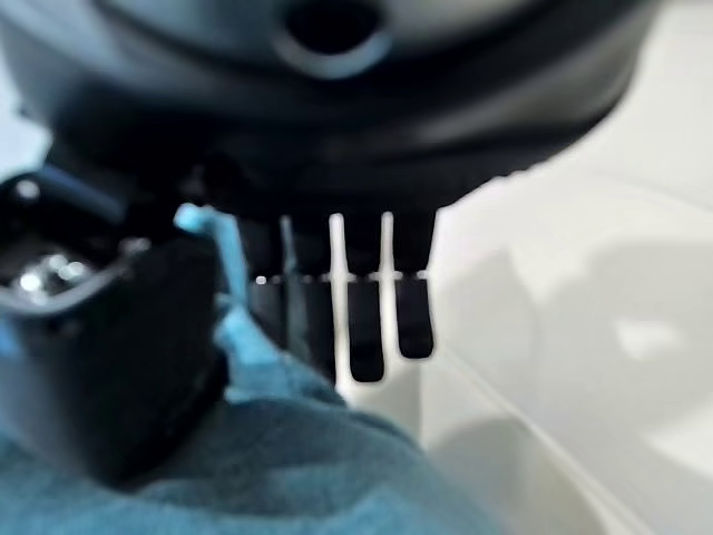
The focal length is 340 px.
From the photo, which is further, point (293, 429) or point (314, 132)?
point (293, 429)

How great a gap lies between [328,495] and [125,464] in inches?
1.67

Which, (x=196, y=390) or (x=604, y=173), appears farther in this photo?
(x=604, y=173)

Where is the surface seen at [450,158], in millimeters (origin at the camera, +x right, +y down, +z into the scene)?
(19, -24, 66)

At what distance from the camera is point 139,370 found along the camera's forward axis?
0.065 m

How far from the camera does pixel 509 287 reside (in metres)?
0.315

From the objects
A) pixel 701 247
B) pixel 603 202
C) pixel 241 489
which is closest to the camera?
pixel 241 489

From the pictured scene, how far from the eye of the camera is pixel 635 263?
240 mm

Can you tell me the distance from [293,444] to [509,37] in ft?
0.285

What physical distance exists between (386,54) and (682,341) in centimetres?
26.2

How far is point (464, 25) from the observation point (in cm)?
4.5

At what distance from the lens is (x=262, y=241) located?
0.103 m

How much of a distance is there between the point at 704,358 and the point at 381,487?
23.0 centimetres

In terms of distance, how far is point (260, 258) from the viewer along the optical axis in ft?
0.352

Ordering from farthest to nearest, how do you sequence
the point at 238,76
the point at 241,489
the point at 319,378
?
the point at 319,378, the point at 241,489, the point at 238,76

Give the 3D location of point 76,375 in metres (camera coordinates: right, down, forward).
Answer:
(-0.047, 0.016, 0.056)

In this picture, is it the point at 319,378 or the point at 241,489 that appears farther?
the point at 319,378

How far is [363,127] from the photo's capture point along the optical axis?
5.7 cm

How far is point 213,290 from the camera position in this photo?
75 millimetres

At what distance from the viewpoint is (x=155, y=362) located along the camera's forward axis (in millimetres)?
67

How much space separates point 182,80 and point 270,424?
0.239 feet

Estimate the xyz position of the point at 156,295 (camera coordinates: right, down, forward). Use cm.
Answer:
(-3.8, 0.3, 6.4)

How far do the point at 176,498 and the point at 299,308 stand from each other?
5.9cm
